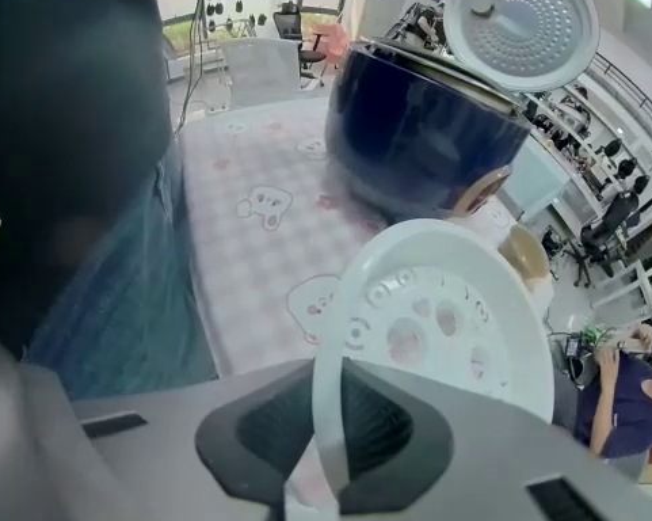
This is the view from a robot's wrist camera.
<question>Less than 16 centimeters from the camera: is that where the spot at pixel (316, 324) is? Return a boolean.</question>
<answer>false</answer>
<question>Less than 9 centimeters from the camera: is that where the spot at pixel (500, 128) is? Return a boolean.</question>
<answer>false</answer>
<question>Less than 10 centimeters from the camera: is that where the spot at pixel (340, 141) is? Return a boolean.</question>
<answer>false</answer>
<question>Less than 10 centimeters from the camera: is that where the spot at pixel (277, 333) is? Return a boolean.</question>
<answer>false</answer>
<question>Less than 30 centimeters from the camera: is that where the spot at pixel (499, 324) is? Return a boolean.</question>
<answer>true</answer>
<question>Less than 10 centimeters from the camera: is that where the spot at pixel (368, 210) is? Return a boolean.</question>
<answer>false</answer>
